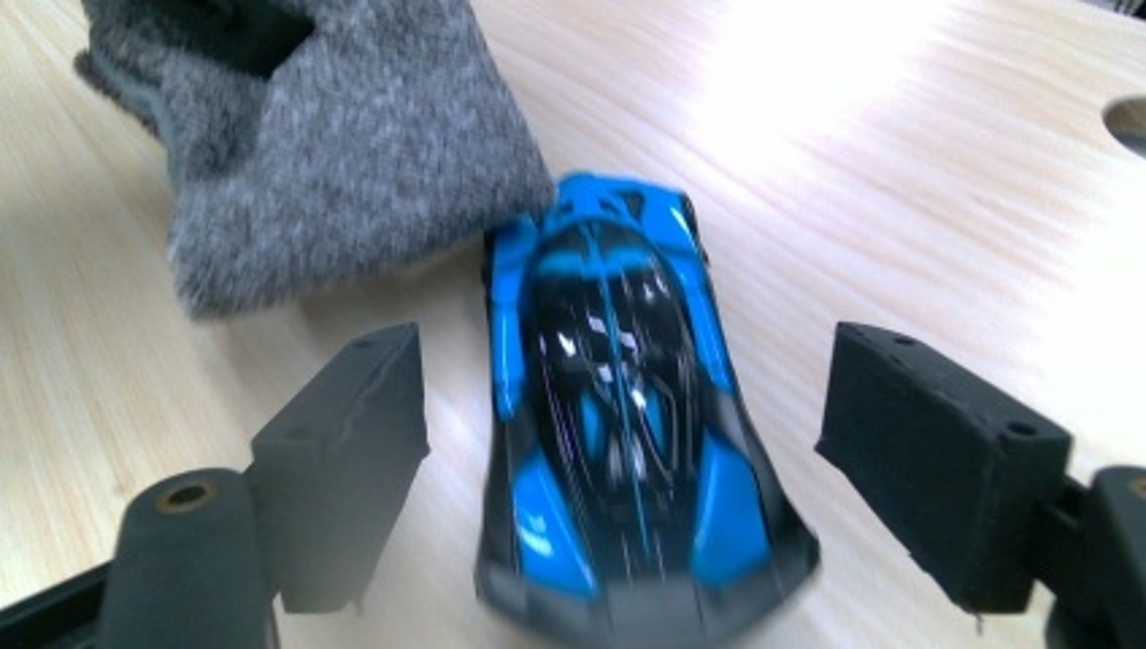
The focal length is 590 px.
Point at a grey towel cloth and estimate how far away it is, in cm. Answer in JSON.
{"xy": [360, 158], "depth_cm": 15.6}
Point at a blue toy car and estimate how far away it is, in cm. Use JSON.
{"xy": [650, 547], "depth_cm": 11.9}
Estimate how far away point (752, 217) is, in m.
0.213
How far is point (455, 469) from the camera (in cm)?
16.1
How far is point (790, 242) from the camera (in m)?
0.205
